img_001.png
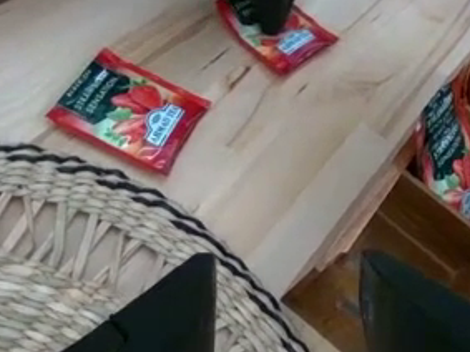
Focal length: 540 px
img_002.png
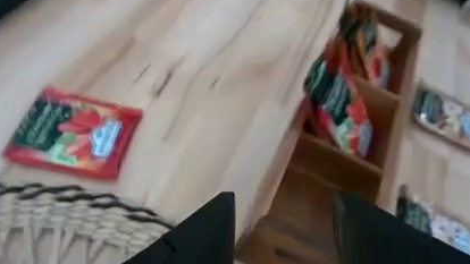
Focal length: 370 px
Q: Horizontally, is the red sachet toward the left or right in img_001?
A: left
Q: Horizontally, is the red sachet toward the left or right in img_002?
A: left
